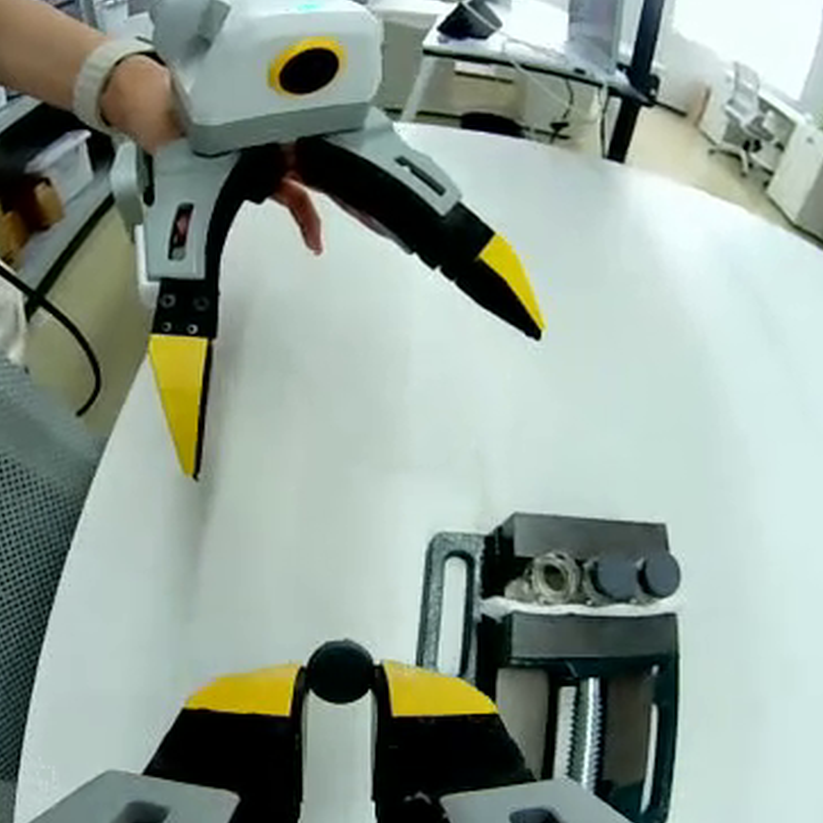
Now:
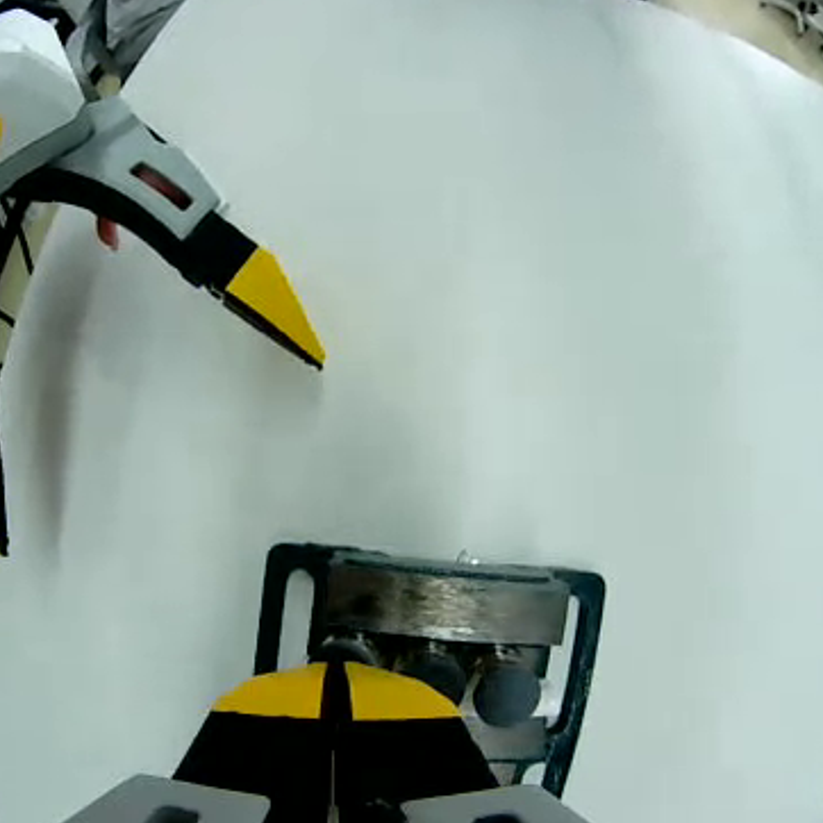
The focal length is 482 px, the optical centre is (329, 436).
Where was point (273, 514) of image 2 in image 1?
[426, 513]
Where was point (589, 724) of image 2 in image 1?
[680, 669]
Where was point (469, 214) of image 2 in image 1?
hidden
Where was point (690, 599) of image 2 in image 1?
[724, 568]
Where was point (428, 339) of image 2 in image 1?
[522, 395]
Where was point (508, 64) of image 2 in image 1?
[542, 217]
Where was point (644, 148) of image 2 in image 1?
[640, 278]
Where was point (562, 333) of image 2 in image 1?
[607, 394]
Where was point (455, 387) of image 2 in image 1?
[546, 426]
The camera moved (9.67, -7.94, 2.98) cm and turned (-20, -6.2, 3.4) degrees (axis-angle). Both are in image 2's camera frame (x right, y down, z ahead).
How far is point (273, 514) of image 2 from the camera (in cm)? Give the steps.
Match in image 1: (426, 513)
Lens distortion: small
With the camera's turn undone = (426, 513) rotated by (20, 6.2, -3.4) degrees = (483, 335)
Shift in x = 483 - 273 = 210 px
Pixels from centre = 483 - 329 = 154 px
Depth = (focal length * move right - pixels from centre * move ahead) / shift = (482 * 9.67 - 154 * 2.98) / 210 = (4660.94 - 458.92) / 210 = 4202.02 / 210 = 20.0 cm
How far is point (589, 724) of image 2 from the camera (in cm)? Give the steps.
Match in image 1: (680, 669)
Lens distortion: too large to triangulate
Depth ≈ 15.9 cm
